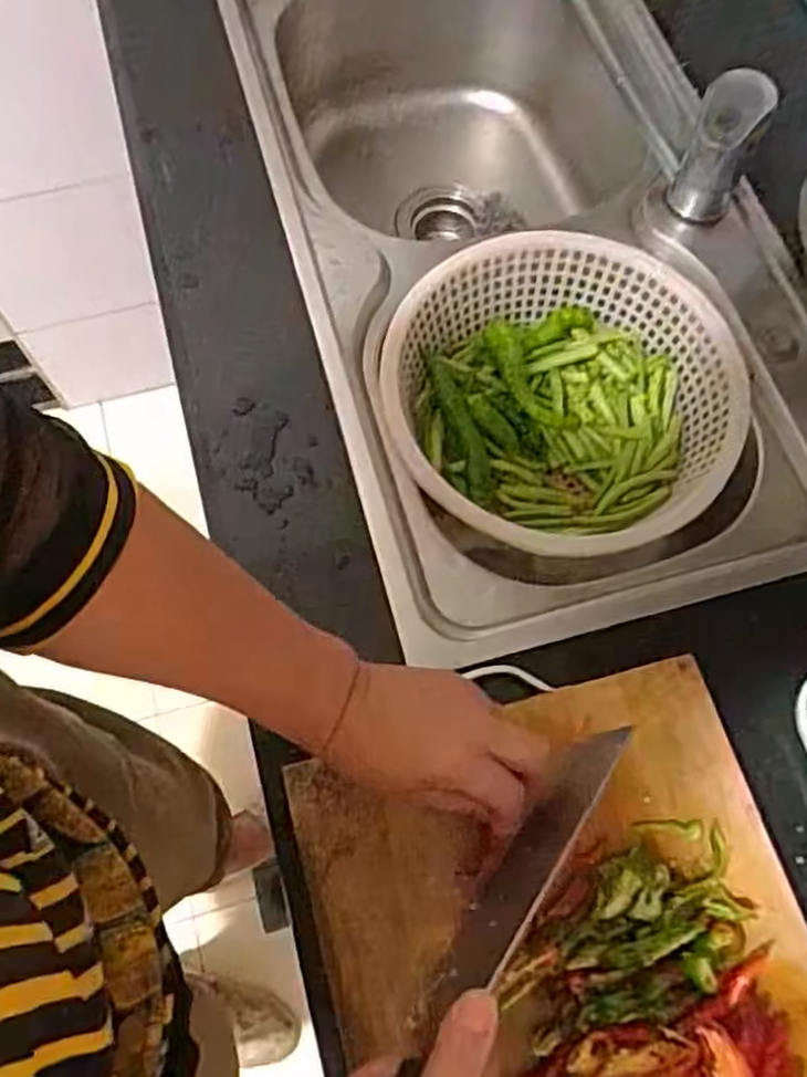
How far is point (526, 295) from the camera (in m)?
0.580
